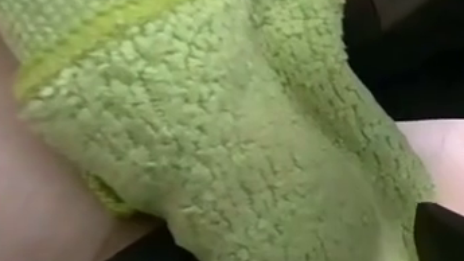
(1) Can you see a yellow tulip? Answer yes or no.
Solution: No.
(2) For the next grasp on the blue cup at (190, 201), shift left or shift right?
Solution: I don't see the blue cup anywhere in the frame.
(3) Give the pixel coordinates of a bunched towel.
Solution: (237, 115)
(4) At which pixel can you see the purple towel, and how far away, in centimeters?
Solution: I don't see the purple towel anywhere in the frame.
